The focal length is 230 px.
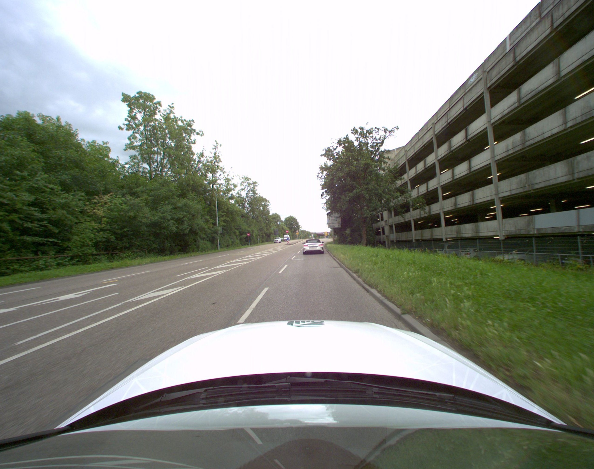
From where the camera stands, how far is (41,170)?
1370 centimetres

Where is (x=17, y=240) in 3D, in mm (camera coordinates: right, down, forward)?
(-13928, 284, 11689)

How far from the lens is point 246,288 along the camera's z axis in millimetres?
6900

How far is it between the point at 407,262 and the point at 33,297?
40.3 ft

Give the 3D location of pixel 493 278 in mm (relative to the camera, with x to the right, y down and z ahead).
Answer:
(4426, 980, 4980)

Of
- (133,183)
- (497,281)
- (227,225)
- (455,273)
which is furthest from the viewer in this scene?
(227,225)

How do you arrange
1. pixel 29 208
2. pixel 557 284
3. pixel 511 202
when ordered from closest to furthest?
pixel 557 284 < pixel 29 208 < pixel 511 202

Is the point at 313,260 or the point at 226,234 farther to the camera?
the point at 226,234

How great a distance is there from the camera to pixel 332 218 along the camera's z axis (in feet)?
107

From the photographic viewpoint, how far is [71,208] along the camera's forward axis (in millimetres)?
14215

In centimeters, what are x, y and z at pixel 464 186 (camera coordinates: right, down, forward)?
(1833, -519, 2429)

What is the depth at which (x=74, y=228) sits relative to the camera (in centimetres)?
1412

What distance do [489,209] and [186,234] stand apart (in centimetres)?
3326

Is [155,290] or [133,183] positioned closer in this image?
[155,290]

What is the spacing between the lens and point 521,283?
4554 millimetres

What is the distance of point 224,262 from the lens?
1542 centimetres

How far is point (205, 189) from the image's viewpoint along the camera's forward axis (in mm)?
32269

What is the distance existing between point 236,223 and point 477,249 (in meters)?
36.9

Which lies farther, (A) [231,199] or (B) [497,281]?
(A) [231,199]

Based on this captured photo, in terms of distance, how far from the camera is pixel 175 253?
79.0ft

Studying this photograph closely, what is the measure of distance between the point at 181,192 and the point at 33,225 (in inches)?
628

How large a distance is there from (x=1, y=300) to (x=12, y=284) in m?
4.34

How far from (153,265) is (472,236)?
2677 centimetres
